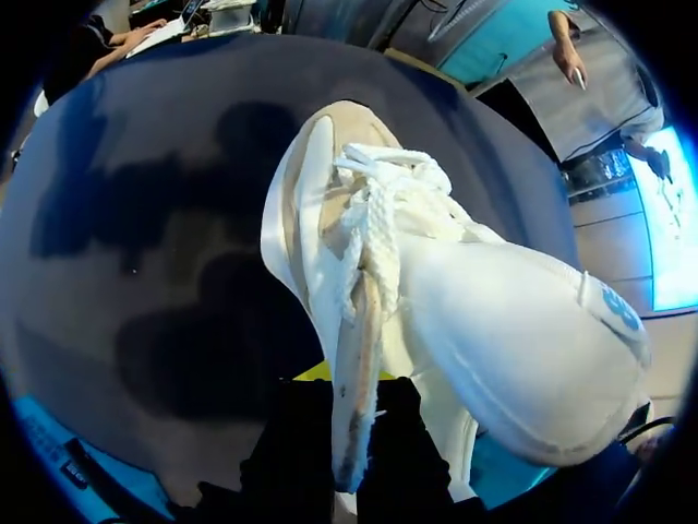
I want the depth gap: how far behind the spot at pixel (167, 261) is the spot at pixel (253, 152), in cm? 3.5 centimetres
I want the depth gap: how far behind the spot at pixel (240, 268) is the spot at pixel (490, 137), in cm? 14.6 centimetres
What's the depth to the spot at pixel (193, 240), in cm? 17.0 centimetres
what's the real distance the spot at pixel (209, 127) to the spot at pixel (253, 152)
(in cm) 6.7 centimetres
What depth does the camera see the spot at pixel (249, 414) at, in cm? 16.5 centimetres
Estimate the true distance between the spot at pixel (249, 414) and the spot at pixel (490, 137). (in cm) 55.3 centimetres
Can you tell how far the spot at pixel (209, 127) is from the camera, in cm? 18.1 centimetres
